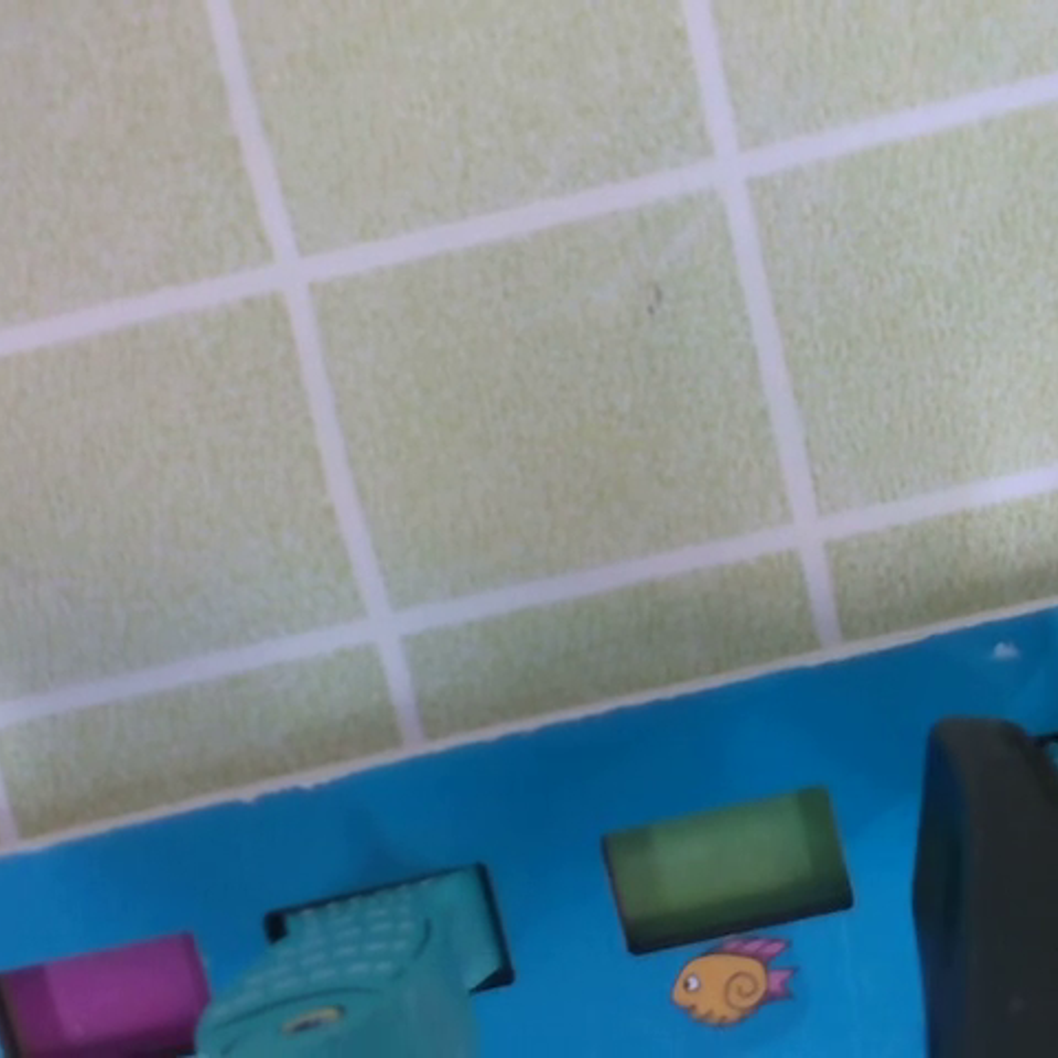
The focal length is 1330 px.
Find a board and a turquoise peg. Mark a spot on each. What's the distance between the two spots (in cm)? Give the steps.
Board: pixel (609, 761), depth ≈ 13.9 cm
Turquoise peg: pixel (344, 979), depth ≈ 12.1 cm
Offset in the image plane ≈ 2.9 cm
Depth offset = 13.9 − 12.1 = 1.8 cm
Distance = √(offset in the image plane² + depth offset²) = √(2.9² + 1.8²) = 3.4 cm
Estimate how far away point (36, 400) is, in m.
0.142
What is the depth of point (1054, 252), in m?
0.136
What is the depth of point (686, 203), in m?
0.137
